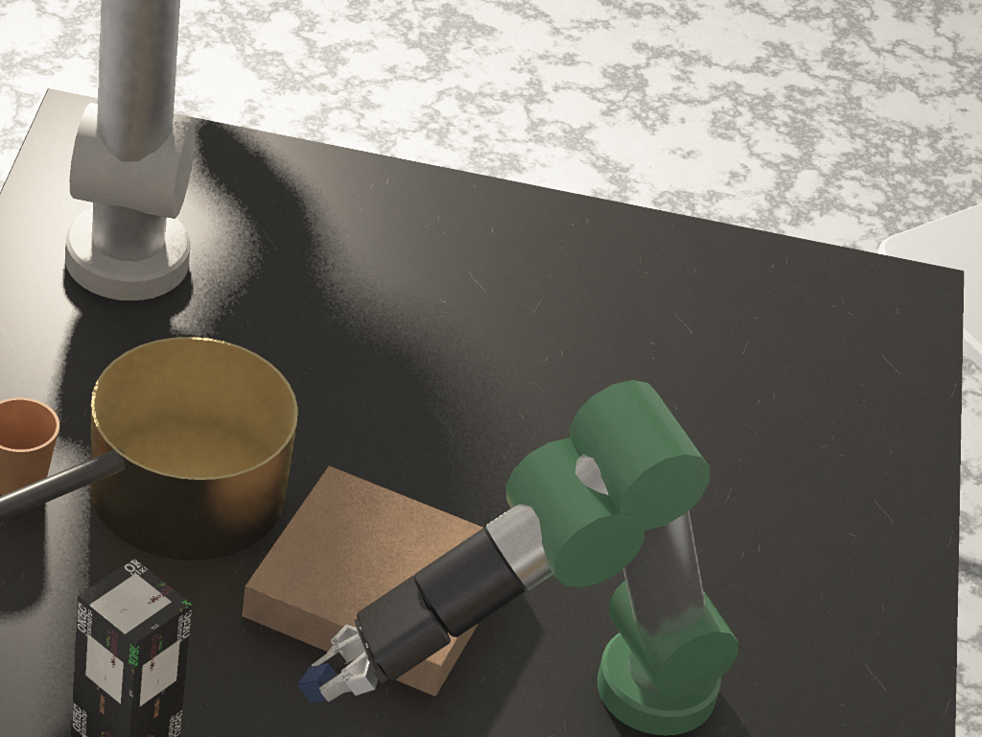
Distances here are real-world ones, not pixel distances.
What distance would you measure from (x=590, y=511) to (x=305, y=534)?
0.43 metres

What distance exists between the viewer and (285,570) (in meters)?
2.57

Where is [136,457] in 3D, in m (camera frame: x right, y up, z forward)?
(-0.357, -0.089, 2.706)

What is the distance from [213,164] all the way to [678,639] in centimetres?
91.9

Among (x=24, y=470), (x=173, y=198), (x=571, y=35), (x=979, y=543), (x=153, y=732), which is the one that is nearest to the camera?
(x=153, y=732)

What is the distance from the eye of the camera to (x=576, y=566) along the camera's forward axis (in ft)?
7.53

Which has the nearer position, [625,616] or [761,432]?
[625,616]

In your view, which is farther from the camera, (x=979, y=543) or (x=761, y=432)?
(x=979, y=543)

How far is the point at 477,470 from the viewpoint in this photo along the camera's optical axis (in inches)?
108.83

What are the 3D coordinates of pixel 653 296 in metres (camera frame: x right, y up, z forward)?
(0.182, 0.081, 3.007)

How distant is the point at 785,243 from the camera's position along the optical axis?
3108 millimetres

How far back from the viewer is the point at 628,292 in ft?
9.86

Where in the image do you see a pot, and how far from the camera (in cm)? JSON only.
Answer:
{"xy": [183, 434], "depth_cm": 273.9}

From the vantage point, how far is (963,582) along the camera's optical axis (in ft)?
11.80

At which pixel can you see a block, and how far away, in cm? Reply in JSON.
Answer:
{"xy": [315, 681], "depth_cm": 230.9}

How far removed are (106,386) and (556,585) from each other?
485 millimetres

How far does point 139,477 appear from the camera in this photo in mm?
2552

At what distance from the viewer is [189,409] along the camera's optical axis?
9.000 feet

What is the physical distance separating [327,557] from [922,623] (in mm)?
603
